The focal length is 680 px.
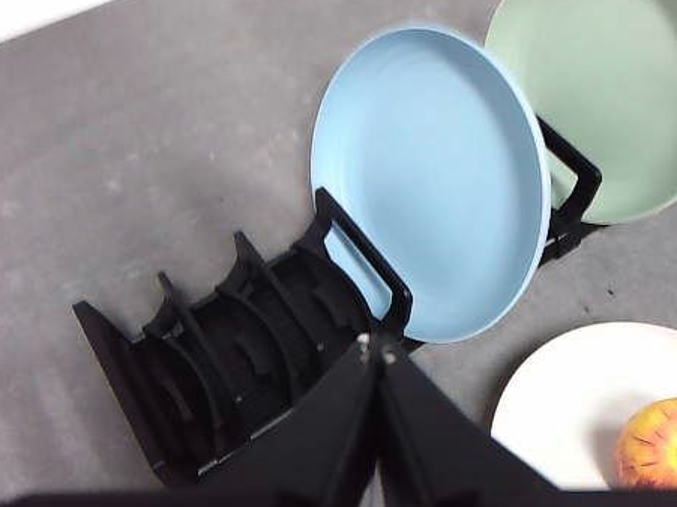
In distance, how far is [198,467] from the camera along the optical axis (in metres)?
0.429

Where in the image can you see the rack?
(222, 357)

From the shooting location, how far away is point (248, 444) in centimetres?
43.5

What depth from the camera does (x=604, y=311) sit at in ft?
1.628

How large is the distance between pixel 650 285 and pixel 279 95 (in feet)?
1.182

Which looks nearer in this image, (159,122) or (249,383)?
(249,383)

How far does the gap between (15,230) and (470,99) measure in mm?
374

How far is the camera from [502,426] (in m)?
0.439

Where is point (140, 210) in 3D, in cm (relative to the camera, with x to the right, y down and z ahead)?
(-16.1, -3.5, 56.6)

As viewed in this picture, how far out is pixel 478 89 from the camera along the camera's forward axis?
1.339 ft

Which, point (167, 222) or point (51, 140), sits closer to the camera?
point (167, 222)

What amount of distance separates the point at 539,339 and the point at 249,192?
10.25 inches

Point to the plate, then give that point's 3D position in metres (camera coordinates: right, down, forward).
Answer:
(575,408), at (0.158, 0.103, 0.452)

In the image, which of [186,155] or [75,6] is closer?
[186,155]

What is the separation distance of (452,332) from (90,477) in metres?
0.247

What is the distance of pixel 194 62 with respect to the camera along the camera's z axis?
2.165 feet

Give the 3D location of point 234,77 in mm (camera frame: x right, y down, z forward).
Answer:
(-98, -168, 647)

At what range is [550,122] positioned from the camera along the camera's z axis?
52.7 cm

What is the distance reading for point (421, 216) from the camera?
18.38 inches
